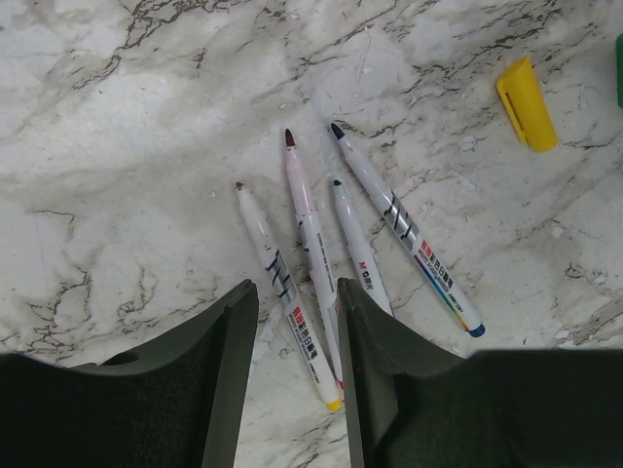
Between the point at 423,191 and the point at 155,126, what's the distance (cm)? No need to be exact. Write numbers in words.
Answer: twelve centimetres
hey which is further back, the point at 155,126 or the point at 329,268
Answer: the point at 329,268
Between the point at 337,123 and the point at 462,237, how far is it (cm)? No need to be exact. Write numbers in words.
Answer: nine centimetres
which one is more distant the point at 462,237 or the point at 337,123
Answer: the point at 462,237
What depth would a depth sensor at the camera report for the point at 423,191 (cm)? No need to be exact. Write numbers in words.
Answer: eighteen centimetres
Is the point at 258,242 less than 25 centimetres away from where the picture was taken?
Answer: yes
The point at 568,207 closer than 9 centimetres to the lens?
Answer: no
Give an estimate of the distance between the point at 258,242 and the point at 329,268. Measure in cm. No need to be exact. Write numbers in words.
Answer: three centimetres
